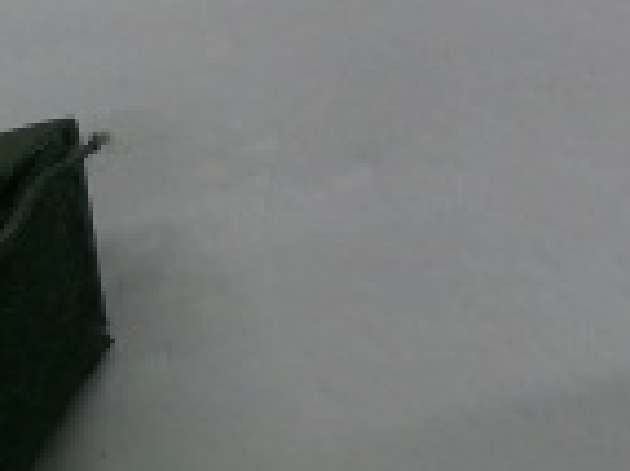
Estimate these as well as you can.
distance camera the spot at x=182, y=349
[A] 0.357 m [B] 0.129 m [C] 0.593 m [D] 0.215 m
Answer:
B
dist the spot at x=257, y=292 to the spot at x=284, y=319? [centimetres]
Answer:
0.5 cm.
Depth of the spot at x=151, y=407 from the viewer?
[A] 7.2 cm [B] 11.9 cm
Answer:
B
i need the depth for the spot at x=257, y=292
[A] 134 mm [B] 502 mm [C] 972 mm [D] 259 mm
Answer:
A
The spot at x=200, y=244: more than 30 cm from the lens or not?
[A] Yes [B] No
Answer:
B
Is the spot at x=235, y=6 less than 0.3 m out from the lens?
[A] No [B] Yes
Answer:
B
